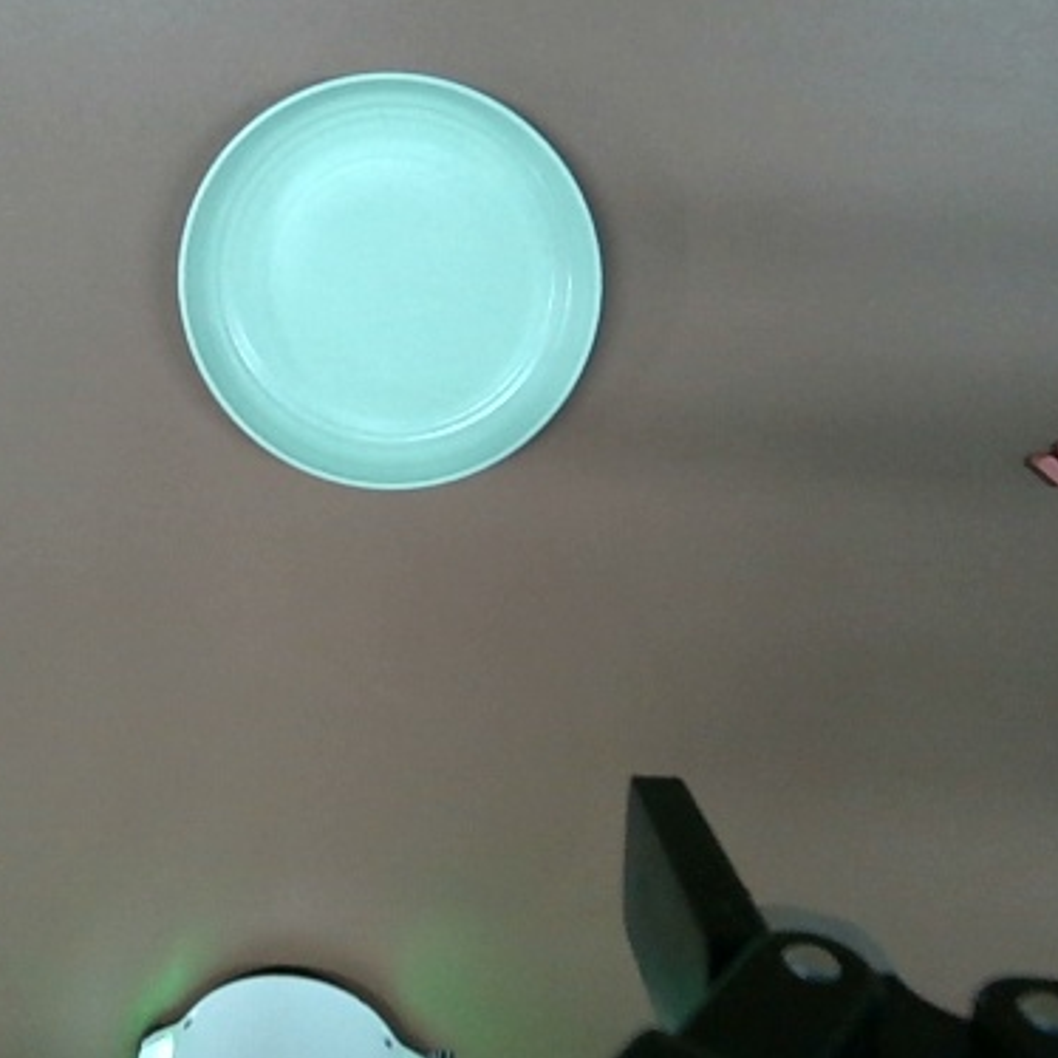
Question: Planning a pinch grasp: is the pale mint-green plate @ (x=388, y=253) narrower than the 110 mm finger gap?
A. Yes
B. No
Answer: B

